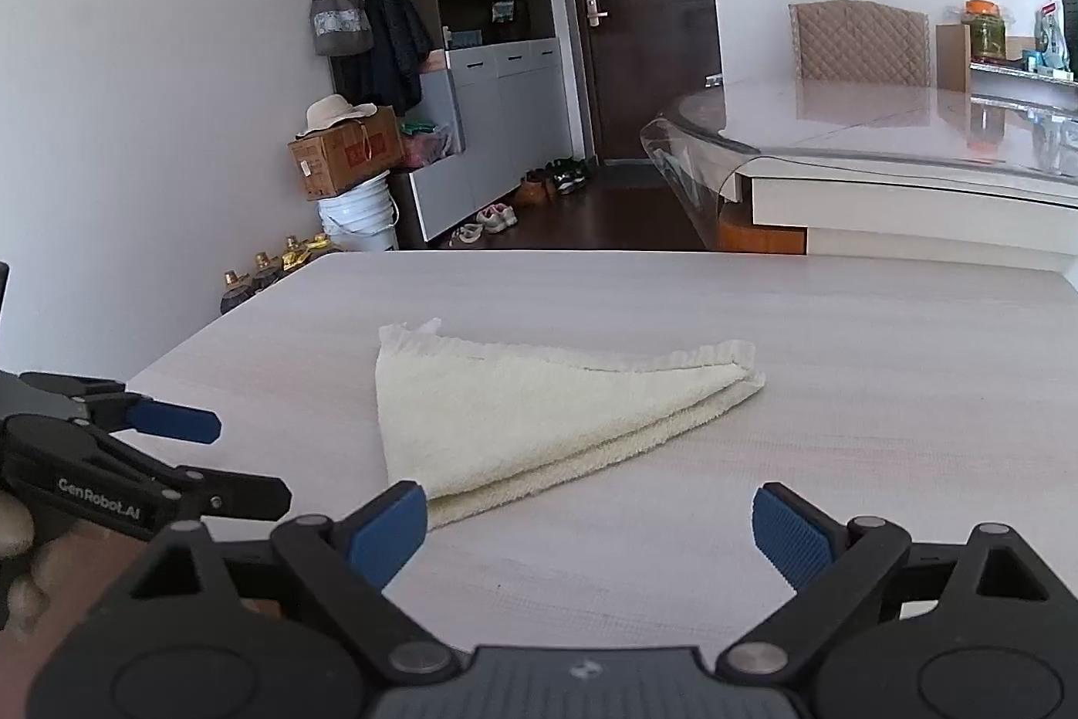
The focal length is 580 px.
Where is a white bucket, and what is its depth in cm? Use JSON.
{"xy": [360, 218], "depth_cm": 209.2}
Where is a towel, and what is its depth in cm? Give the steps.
Location: (489, 425)
Edge pixels: (380, 430), (761, 387)
Size in pixels = √((761 - 380)² + (430 - 387)²) = 383 px
True size ≈ 20.9 cm
Distance from the camera = focal length · true size / size in pixels = 580 · 20.9 / 383 = 31.7 cm
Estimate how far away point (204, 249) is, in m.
1.678
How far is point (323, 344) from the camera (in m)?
0.429
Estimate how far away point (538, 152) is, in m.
3.182
